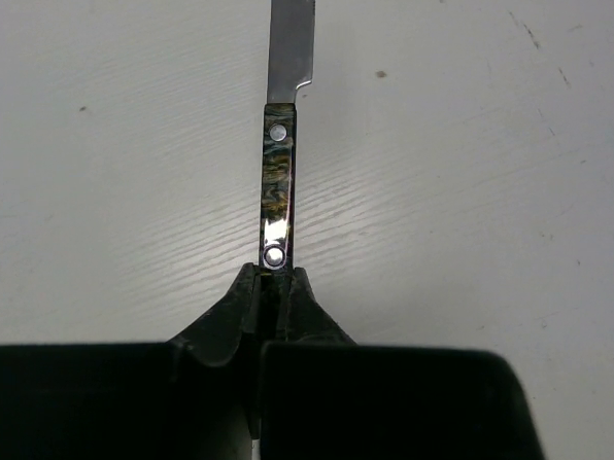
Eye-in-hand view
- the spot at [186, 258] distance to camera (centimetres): 25.4
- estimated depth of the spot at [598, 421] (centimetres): 24.8
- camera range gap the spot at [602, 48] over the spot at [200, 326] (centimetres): 19.2
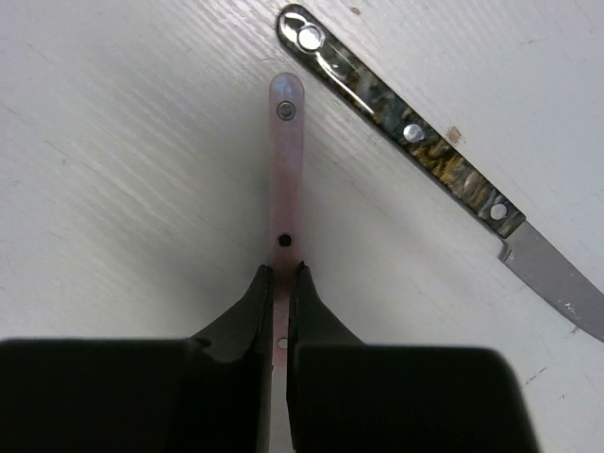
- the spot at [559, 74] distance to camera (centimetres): 12.8
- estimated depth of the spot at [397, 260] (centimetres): 14.9
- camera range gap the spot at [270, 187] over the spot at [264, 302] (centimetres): 2.4
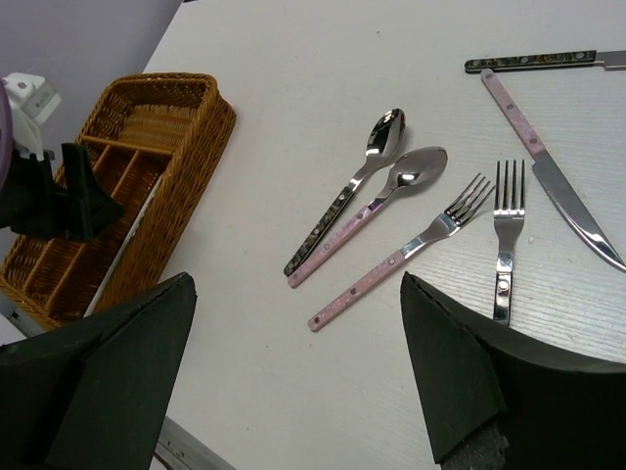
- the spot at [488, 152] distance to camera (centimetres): 36.5
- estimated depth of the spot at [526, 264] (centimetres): 31.3
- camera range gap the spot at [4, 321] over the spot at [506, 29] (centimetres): 24.1
